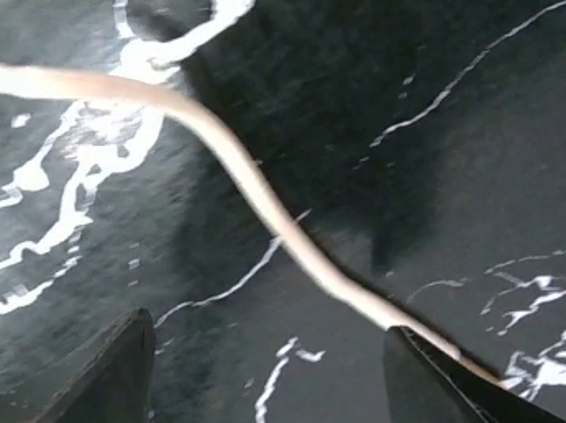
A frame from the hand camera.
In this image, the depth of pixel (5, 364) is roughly 7.2 in.
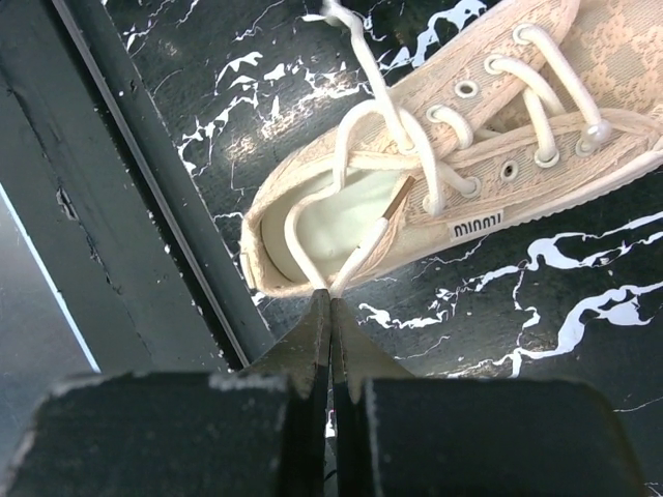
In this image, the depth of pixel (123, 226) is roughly 11.8 in.
